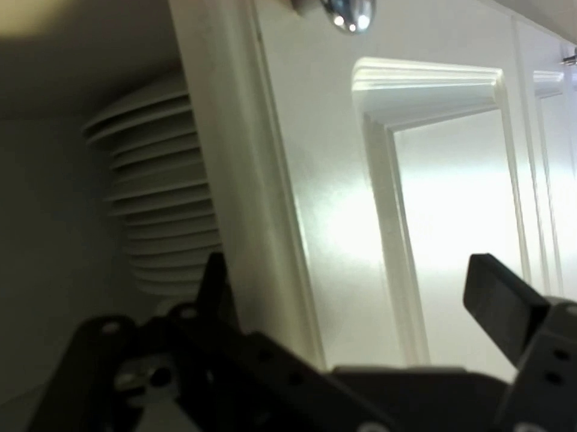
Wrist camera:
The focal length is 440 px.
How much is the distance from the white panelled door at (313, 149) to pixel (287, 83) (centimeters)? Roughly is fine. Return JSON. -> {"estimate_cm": 2}
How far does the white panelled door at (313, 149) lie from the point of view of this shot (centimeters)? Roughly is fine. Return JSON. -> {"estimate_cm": 13}
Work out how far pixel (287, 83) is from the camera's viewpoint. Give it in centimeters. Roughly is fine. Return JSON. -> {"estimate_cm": 13}
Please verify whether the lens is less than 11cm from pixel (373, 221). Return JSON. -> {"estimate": false}
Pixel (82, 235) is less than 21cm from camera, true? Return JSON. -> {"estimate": false}
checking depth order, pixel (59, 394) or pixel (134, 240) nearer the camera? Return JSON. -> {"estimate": "pixel (59, 394)"}
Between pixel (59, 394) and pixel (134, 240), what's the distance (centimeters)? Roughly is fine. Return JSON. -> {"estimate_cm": 23}
